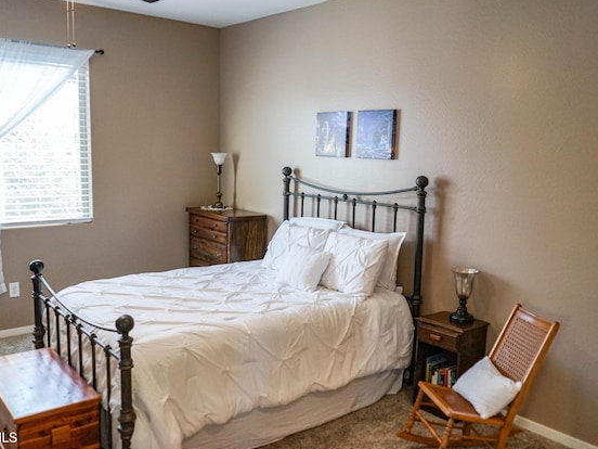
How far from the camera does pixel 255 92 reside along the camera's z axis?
5.04 meters

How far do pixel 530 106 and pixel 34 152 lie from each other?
367cm

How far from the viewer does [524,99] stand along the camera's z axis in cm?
313

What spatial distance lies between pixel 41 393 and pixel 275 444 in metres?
1.21

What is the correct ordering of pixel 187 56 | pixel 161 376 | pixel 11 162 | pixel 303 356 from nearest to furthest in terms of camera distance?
pixel 161 376, pixel 303 356, pixel 11 162, pixel 187 56

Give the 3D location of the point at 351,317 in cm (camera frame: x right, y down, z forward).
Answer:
(31, 55, 330)

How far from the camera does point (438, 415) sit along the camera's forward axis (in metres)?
3.34

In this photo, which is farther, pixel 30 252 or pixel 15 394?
pixel 30 252

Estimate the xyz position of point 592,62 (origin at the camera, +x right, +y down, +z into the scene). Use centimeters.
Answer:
(149, -82, 285)

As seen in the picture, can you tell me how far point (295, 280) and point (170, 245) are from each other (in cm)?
209

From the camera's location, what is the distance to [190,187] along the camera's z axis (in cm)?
537

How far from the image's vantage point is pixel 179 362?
2.56 meters

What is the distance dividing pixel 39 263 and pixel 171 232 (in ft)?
6.89

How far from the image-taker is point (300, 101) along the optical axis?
4.57 m

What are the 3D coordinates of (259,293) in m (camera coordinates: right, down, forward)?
(-0.25, 0.43, 3.46)

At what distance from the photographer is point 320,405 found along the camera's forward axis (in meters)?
3.17

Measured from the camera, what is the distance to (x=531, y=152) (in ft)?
10.2

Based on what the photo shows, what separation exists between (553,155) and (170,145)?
11.1 feet

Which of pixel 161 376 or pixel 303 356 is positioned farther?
pixel 303 356

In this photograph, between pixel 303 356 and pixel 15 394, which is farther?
pixel 303 356

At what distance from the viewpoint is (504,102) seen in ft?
10.5

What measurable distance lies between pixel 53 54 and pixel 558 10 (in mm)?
3610

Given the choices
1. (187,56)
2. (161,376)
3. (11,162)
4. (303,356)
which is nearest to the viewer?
(161,376)
